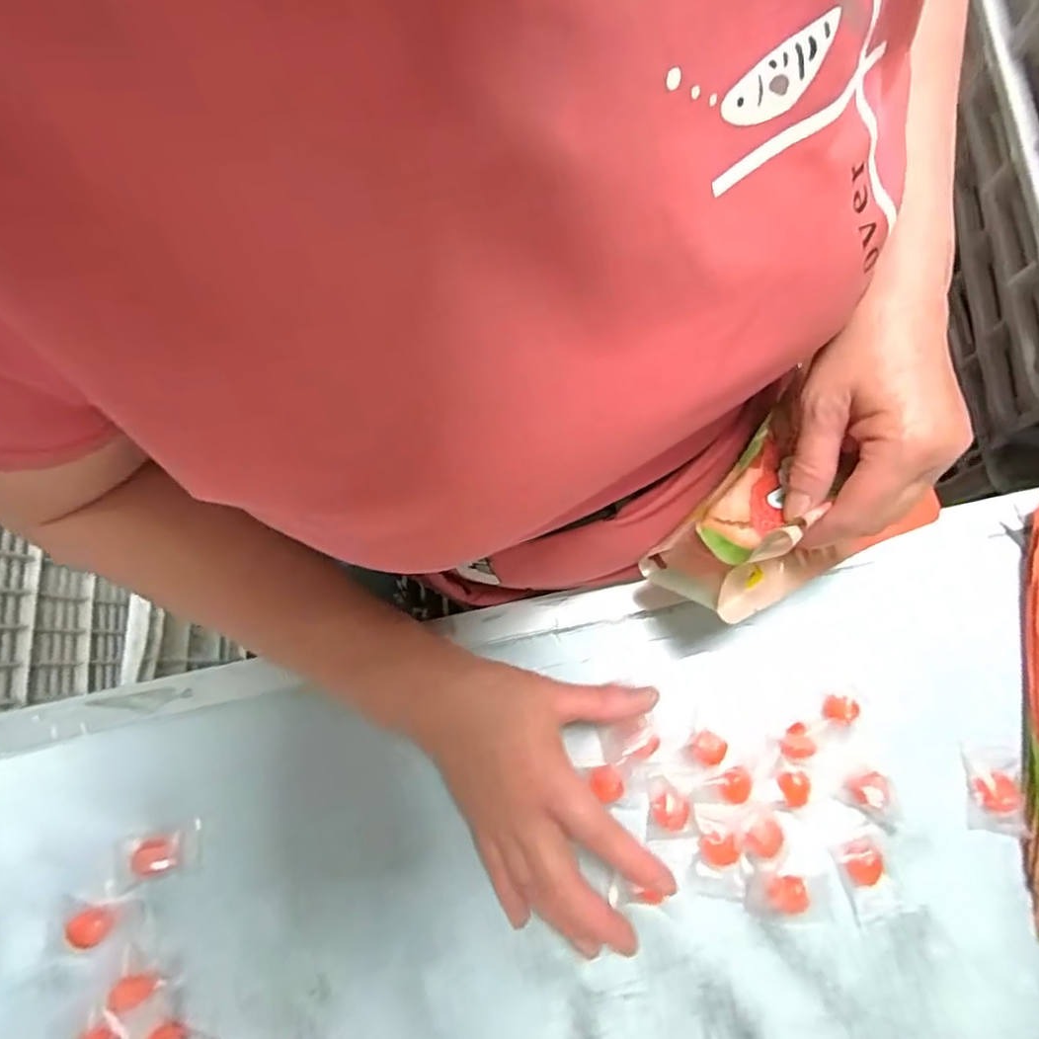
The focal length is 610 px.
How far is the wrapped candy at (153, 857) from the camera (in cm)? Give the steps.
Edges: (105, 886), (201, 849)
Real size ≈ 6.1 cm
Size in pixels = √((201 − 105)² + (886 − 849)²) = 103 px
Depth = focal length × real size ÷ size in pixels = 610 × 6.1 ÷ 103 = 36.1 cm
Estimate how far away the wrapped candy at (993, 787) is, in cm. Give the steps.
Edges: (989, 747), (996, 833)
Real size ≈ 5.4 cm
Size in pixels = √((996 − 989)² + (833 − 747)²) = 86 px
Depth = focal length × real size ÷ size in pixels = 610 × 5.4 ÷ 86 = 38.3 cm
